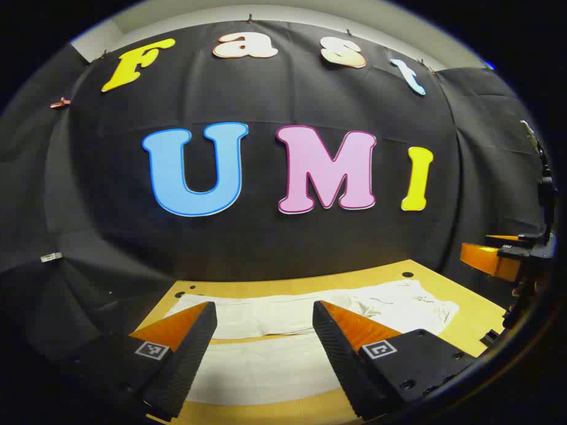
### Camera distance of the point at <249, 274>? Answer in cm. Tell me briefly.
Close to 66.4 cm.

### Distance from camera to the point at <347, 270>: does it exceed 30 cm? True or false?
true

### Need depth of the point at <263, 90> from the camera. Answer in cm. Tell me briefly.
50.9 cm, roughly.

